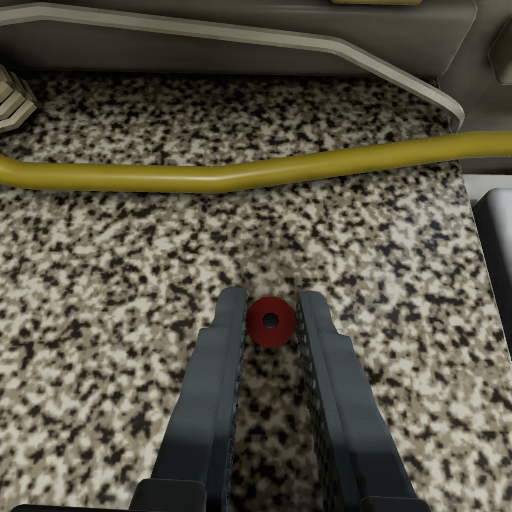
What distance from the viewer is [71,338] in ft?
0.66

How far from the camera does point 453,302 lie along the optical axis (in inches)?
8.45

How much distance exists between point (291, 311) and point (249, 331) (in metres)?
0.02

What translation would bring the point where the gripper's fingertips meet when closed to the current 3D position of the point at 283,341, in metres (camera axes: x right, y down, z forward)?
(0.005, 0.014, -0.005)

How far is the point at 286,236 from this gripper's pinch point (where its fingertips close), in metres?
0.07

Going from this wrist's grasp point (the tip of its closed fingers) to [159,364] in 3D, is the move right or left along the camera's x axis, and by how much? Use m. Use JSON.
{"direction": "left", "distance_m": 0.056}

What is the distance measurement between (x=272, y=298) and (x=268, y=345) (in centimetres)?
2.1

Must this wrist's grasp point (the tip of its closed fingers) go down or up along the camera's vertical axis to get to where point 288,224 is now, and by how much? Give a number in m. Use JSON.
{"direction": "up", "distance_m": 0.041}

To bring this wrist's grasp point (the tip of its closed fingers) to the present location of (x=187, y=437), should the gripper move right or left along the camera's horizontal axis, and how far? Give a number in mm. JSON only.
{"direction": "left", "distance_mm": 21}

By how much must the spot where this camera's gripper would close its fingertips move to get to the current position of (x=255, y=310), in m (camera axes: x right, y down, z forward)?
(-0.007, 0.002, 0.001)

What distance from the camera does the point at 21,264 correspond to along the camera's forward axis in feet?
0.72

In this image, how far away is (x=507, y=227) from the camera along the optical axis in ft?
0.82

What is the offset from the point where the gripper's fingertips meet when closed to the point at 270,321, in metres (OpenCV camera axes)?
(0.000, 0.006, -0.001)

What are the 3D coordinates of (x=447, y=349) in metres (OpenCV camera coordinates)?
(0.102, 0.050, 0.204)

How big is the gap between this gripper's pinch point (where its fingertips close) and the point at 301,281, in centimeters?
5.5

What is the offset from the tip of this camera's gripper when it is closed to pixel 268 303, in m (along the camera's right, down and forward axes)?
(-0.001, -0.001, 0.002)

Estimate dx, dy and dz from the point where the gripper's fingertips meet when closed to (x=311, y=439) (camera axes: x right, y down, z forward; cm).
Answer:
(2.0, 6.6, 1.8)

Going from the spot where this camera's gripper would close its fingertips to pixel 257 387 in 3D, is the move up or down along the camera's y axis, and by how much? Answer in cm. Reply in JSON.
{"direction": "down", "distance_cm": 4.5}

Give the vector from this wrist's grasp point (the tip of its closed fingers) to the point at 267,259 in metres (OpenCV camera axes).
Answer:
(0.000, -0.020, 0.057)

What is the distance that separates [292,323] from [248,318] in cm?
1.9
